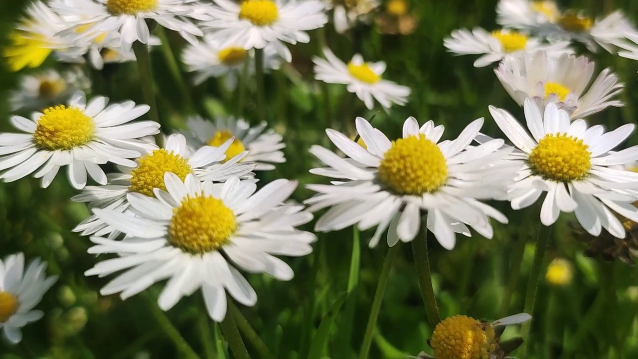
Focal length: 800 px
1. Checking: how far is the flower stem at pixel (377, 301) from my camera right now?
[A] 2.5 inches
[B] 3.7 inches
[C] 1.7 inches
B
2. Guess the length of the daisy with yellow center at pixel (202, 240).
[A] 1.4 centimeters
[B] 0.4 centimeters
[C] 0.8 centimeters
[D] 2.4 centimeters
D
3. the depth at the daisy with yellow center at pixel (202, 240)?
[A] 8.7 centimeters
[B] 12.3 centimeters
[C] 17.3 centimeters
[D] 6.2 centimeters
A
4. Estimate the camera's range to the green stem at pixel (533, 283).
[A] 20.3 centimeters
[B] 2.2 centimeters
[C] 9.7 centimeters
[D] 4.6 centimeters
C
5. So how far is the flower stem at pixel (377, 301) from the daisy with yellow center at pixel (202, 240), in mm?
22 millimeters.
